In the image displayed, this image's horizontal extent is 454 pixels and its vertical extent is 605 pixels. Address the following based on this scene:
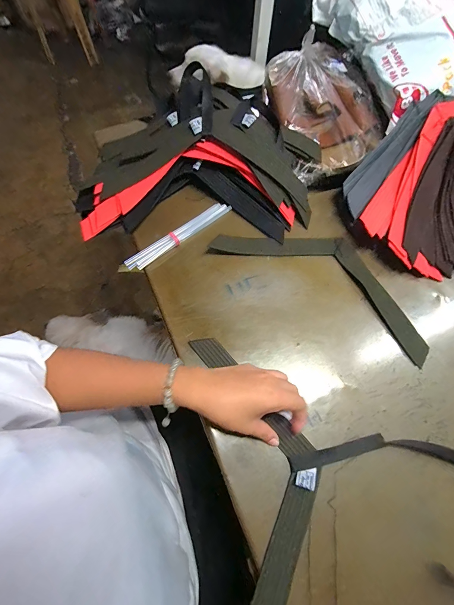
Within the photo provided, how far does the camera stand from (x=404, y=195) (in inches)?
17.01

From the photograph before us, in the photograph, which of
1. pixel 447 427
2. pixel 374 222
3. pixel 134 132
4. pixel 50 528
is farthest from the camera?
pixel 134 132

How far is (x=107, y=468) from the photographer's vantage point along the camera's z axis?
0.24m

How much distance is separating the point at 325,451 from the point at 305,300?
0.660ft

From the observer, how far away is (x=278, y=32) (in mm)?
1136

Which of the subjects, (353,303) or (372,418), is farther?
(353,303)

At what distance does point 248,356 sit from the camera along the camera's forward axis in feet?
1.28

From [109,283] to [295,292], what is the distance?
0.99 m

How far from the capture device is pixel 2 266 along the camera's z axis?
1.31 metres

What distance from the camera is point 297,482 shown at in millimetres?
322

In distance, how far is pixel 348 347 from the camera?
15.80 inches

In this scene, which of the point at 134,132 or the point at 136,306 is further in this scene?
the point at 136,306

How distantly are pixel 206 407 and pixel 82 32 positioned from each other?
268.2cm

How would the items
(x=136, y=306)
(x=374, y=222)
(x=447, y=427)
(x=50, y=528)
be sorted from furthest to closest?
(x=136, y=306) → (x=374, y=222) → (x=447, y=427) → (x=50, y=528)

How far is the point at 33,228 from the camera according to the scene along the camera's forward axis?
139.3cm

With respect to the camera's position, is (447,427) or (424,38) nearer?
(447,427)

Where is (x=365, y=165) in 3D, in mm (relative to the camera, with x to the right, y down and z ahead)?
(219, -216, 454)

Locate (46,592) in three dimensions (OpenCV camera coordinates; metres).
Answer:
(-0.101, 0.161, 0.160)

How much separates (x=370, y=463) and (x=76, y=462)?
319mm

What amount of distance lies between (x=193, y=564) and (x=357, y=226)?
52.7 cm

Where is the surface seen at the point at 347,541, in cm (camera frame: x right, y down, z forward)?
(13.1, 25.9, 31.2)

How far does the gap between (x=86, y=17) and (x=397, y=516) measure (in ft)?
9.55

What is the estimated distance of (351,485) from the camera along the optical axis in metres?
0.33
